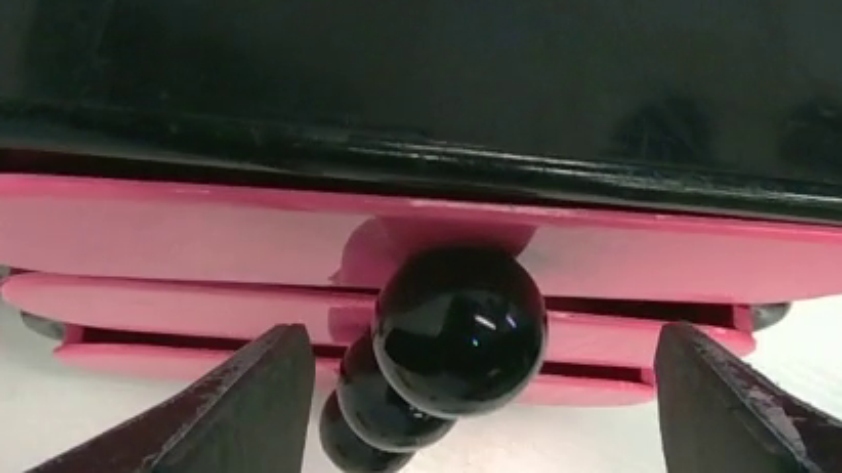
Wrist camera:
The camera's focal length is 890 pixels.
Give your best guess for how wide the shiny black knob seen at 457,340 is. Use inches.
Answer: 1.1 inches
